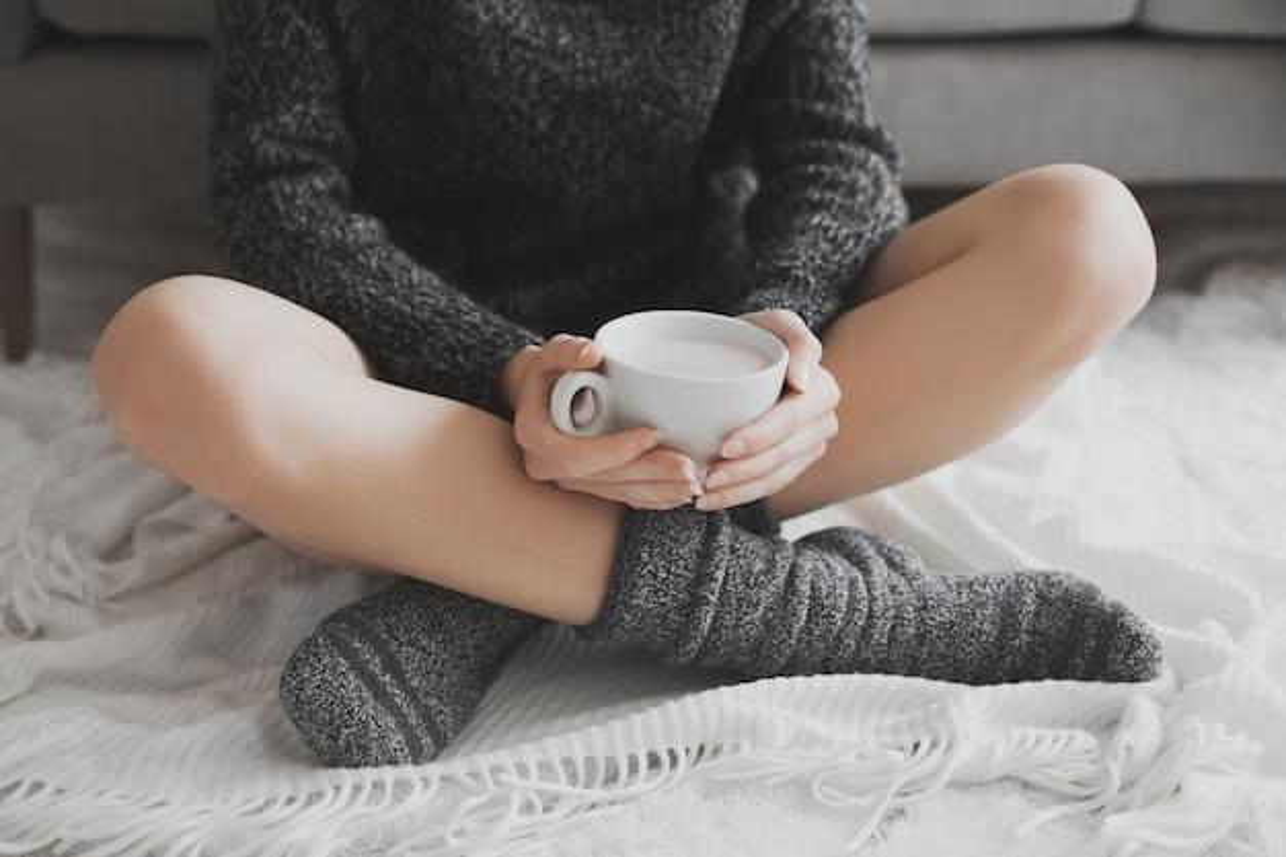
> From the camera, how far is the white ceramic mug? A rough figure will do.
1.2 m
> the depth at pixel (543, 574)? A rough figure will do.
1.3 m
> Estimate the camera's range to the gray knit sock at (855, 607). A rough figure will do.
1.4 m
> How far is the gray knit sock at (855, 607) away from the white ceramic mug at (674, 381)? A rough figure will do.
0.2 m
